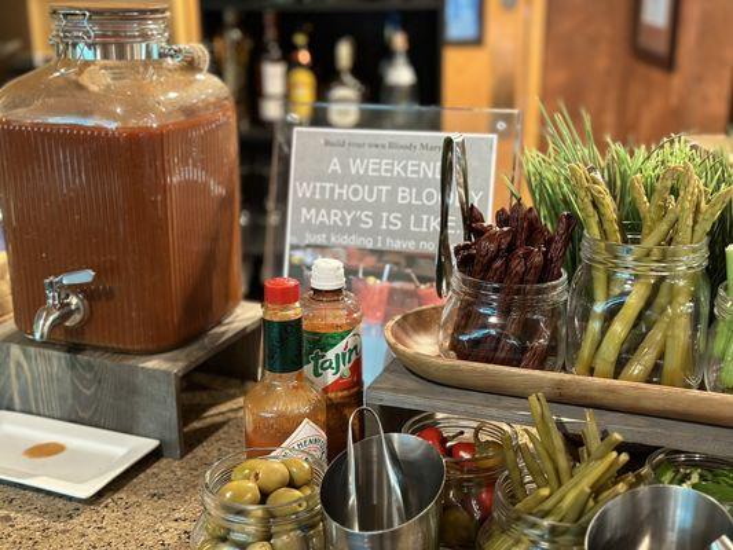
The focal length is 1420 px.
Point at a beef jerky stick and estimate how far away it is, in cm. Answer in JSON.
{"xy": [519, 312], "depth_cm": 110.4}
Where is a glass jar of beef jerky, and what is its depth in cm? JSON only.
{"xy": [505, 323], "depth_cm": 111.0}
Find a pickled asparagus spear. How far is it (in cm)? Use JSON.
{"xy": [681, 294], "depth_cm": 108.1}
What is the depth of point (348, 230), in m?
1.381
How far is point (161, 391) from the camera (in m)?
1.253
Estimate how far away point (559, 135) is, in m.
1.215
